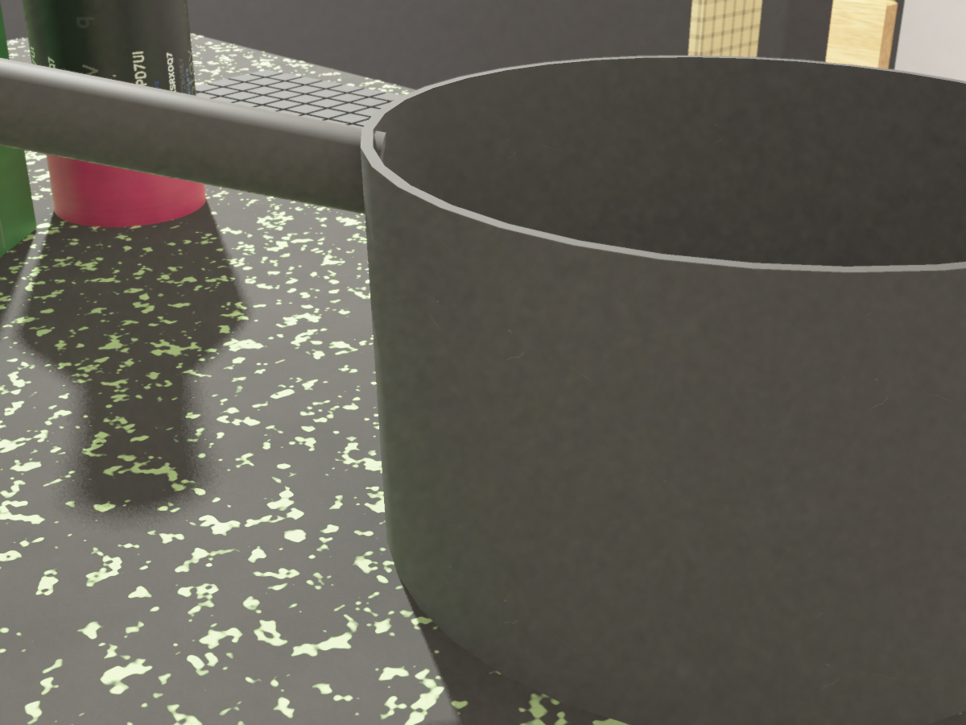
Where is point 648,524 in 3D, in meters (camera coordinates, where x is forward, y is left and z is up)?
(0.253, -0.035, -0.034)

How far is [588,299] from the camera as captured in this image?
23.7 cm

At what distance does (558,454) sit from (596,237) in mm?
176

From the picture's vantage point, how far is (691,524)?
0.819 feet

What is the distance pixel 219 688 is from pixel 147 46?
368 mm

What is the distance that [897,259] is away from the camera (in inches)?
15.61

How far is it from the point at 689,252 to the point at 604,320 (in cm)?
19.7

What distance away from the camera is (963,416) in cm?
23.9

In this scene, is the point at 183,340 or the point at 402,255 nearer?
the point at 402,255

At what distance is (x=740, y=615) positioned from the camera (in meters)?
0.26

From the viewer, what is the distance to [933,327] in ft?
0.74

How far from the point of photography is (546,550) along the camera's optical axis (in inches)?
10.57

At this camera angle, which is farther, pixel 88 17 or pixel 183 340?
pixel 88 17

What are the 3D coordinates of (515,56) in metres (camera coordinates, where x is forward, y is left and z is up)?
(3.299, -0.089, 0.835)

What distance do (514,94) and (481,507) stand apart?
159mm

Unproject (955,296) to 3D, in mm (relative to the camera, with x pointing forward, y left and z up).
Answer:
(225, -88, 12)

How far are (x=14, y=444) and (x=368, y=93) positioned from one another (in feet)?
1.45

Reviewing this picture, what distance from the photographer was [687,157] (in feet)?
1.35

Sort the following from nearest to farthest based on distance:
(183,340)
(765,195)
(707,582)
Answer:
1. (707,582)
2. (765,195)
3. (183,340)

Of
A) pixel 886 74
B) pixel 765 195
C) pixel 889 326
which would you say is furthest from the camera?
pixel 765 195

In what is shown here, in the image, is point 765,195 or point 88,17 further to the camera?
point 88,17

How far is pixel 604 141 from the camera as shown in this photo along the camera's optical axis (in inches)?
15.96

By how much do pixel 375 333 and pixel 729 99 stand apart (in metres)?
0.16
